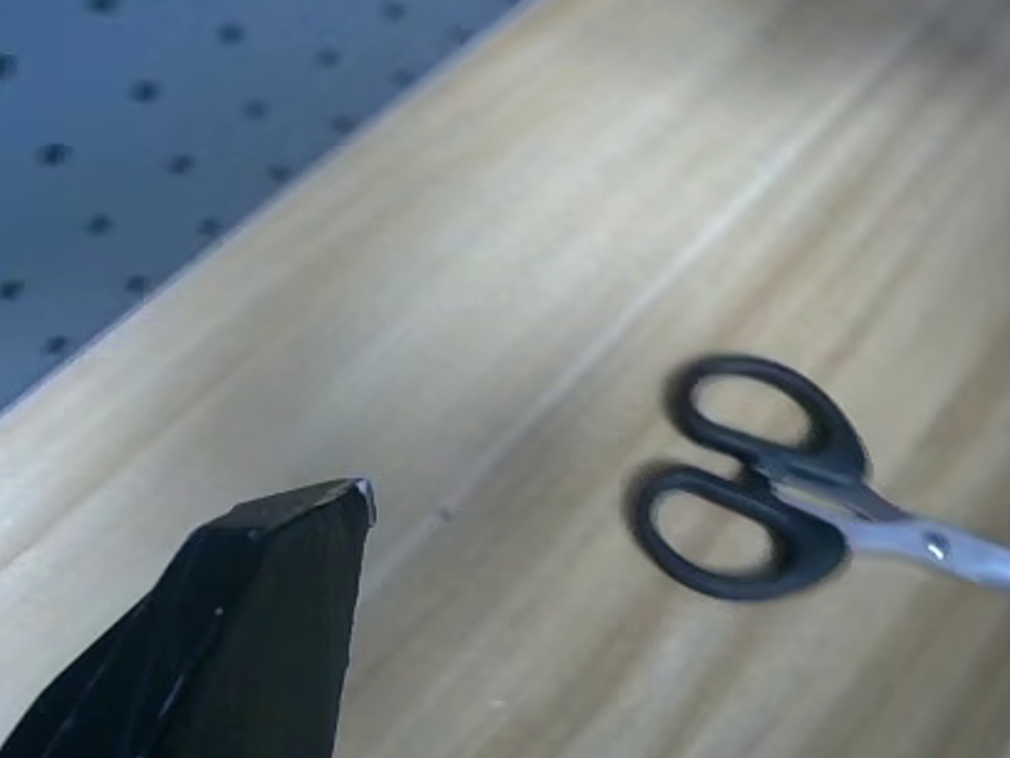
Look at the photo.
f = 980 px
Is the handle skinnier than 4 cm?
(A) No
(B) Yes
(B) Yes
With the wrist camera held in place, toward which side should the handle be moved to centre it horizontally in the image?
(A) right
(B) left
(B) left
